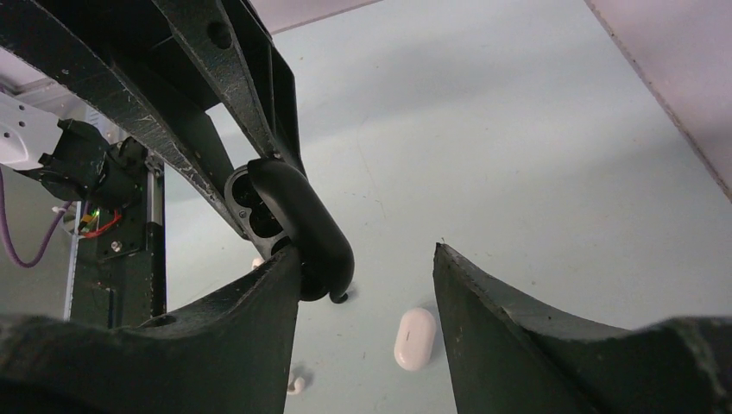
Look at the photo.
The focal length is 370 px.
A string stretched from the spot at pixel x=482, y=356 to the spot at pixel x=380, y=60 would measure 576 millimetres.
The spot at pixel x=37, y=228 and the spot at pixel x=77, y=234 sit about 80 millimetres from each other.
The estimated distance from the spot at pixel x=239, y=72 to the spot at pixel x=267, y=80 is 28 millimetres.
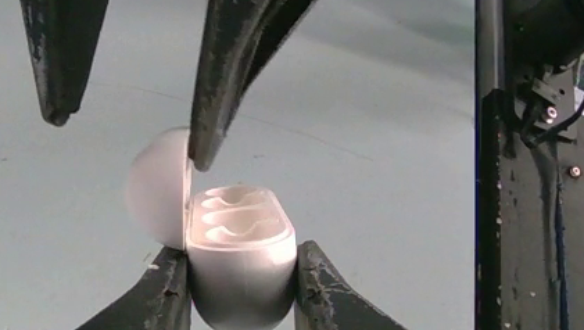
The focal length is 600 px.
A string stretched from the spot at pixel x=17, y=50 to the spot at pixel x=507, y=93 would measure 408 millimetres.
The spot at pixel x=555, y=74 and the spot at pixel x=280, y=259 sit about 519 millimetres from each other.
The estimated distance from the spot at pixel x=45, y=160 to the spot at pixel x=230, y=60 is 266 millimetres.
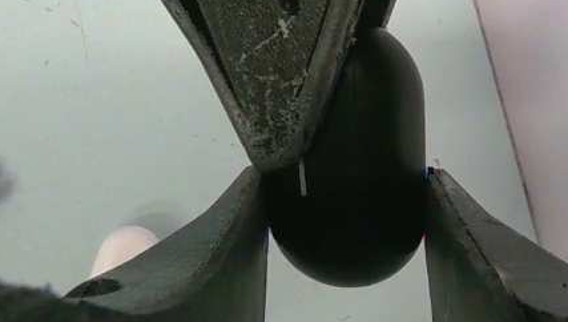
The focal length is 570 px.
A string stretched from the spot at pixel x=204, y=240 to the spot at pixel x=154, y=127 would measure 345 millimetres.
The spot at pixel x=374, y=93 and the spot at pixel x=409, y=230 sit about 35 millimetres from each other.
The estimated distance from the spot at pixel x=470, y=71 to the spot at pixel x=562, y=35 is 97 millimetres.
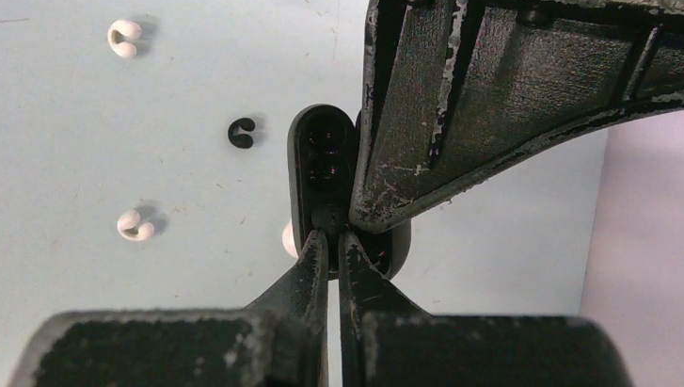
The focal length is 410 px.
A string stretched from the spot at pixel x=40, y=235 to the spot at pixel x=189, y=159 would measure 124 millimetres.
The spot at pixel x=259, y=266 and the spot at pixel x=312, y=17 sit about 233 millimetres from each other.
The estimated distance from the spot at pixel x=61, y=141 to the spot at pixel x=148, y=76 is 81 millimetres.
